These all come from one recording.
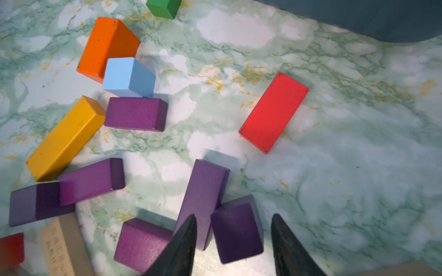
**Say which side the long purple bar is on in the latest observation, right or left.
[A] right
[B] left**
[B]

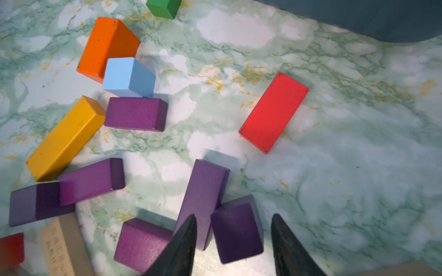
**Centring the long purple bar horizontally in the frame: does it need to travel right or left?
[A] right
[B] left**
[A]

